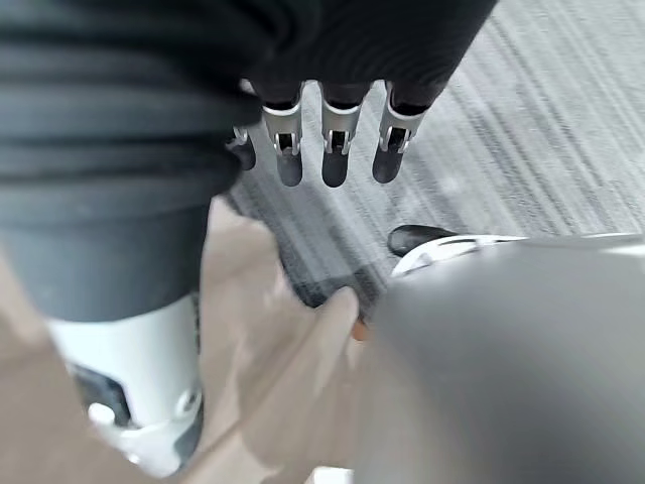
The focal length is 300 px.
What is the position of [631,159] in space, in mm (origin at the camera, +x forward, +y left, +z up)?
(493, -525, 156)

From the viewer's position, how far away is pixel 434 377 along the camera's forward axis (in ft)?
0.447

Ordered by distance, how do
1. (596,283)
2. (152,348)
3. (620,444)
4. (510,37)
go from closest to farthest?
(152,348), (620,444), (596,283), (510,37)

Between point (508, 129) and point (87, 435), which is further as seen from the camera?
point (508, 129)

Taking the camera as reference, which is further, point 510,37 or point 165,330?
point 510,37

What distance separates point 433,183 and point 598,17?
382 mm

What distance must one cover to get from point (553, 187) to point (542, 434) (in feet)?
1.849

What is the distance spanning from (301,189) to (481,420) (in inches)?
21.57

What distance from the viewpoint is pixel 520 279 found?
0.153 metres

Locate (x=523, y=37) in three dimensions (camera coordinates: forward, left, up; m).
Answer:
(0.523, -0.363, 0.375)

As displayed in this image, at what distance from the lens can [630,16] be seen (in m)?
0.485

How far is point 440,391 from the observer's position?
0.425 feet

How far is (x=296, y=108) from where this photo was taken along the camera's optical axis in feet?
0.449

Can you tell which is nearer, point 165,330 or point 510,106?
point 165,330

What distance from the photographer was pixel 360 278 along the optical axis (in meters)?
0.594

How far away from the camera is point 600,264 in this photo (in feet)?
0.463

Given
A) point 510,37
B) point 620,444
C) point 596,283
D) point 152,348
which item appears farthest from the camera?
point 510,37

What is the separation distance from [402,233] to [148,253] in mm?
545

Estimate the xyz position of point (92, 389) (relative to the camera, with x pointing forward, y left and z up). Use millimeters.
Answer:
(63, 46, -28)

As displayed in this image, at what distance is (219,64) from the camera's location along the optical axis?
0.163 ft

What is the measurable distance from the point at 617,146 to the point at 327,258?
526 mm

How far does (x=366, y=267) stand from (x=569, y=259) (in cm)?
44.1

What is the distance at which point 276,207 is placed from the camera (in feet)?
2.065
